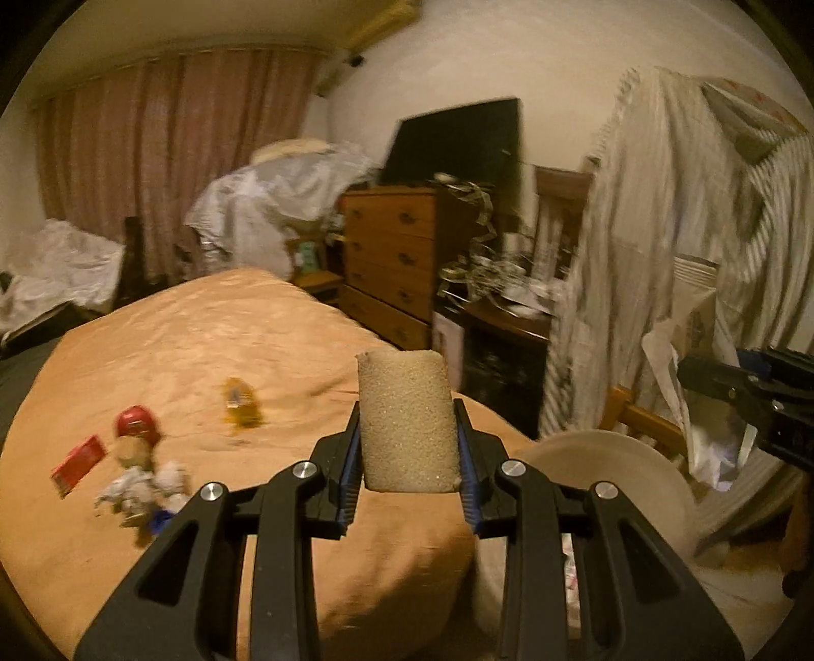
Give a pixel on the cluttered dark side table, and its distance along the optical axis in mm. Write 'None' for anything that's not in the picture.
=> 499,326, 967 millimeters
Can the camera see the wooden dresser right now? Write 1 for yes and 0 for no.
=> 1
Can the camera see the tan sponge right now? Write 1 for yes and 0 for no.
=> 1
distance camera the yellow wrapper
Report lengths in mm. No need to be exact. Number only. Write 'None' for anything that's not in the picture.
=> 395
